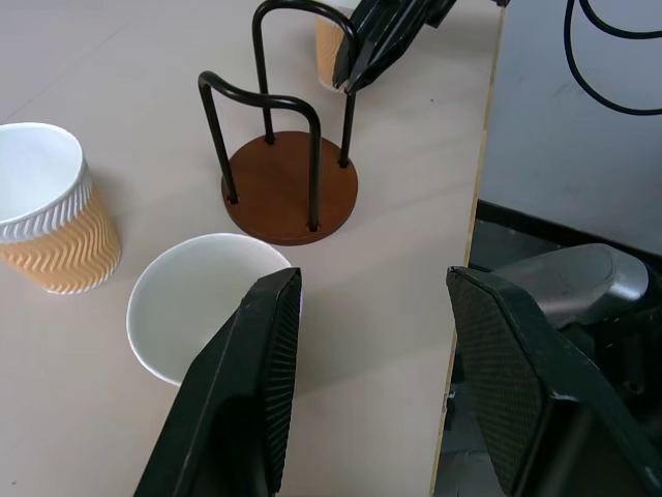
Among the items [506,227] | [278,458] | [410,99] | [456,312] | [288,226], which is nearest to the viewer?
[278,458]

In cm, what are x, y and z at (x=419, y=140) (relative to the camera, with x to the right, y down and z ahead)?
(7.9, -9.9, 36.5)

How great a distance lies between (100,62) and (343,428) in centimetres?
40.3

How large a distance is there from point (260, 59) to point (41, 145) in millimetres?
143

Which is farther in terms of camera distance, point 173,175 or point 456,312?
point 173,175

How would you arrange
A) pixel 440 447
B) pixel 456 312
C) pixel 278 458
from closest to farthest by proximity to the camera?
1. pixel 278 458
2. pixel 456 312
3. pixel 440 447

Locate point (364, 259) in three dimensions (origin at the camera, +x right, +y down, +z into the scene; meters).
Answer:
(0.024, 0.006, 0.295)

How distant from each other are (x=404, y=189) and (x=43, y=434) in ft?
0.939

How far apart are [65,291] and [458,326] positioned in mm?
257

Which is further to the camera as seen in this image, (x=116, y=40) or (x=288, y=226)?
(x=116, y=40)

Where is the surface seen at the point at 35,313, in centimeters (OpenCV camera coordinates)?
(-18.6, 3.9, 25.4)

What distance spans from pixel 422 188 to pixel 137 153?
0.236 meters

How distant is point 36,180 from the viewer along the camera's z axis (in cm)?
23.6

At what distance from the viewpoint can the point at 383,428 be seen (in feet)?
0.781

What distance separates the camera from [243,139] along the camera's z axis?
35.0 cm

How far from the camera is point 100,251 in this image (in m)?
0.253

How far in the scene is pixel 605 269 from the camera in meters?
0.398

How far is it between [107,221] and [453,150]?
27.9 cm

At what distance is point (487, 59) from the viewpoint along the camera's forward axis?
1.432ft

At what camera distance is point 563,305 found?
0.408m

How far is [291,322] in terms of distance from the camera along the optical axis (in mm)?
83

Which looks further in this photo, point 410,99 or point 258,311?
point 410,99

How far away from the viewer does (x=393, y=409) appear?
0.801 feet
